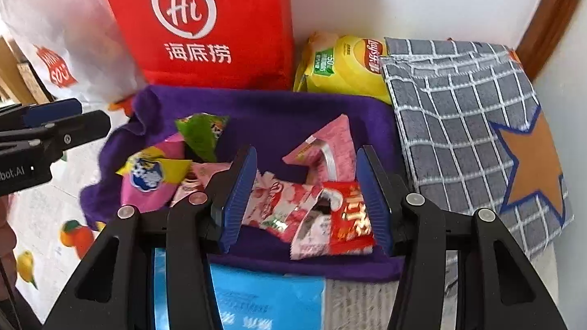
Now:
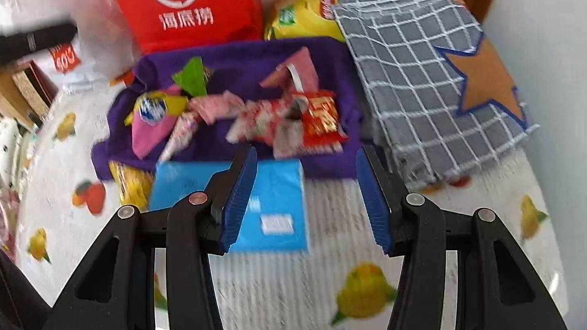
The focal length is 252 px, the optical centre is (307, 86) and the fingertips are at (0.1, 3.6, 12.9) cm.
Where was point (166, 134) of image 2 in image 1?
[163, 202]
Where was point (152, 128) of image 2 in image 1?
[145, 195]
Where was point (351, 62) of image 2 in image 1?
[399, 142]
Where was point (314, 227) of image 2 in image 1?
out of view
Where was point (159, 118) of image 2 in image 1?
[155, 185]
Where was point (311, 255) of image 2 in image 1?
out of view
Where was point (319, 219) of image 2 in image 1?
[334, 322]
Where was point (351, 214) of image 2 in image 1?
[369, 319]
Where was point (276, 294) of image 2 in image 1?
out of view
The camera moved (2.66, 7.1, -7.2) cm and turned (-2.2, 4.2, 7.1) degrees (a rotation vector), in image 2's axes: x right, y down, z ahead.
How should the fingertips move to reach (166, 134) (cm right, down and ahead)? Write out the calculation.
Match in image 1: (163, 202)
Lens distortion: too large to triangulate
Estimated depth ≈ 26.7 cm
Right of the camera ≈ -17.1 cm
Down from the camera ≈ 5.8 cm
From the fingertips = (right, down, depth) - fingertips = (-17.1, 5.8, 26.7) - (0.1, 3.6, 12.9) = (-17.2, 2.2, 13.8) cm
If I closed now, would that point be between the fingertips? no
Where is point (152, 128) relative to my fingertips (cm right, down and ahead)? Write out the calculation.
Match in image 1: (145, 195)
Lens distortion: too large to triangulate
Estimated depth ≈ 25.4 cm
Right of the camera ≈ -18.4 cm
Down from the camera ≈ 5.0 cm
From the fingertips = (right, down, depth) - fingertips = (-18.4, 5.0, 25.4) - (0.1, 3.6, 12.9) = (-18.5, 1.4, 12.5) cm
If I closed now, would that point be between the fingertips? no
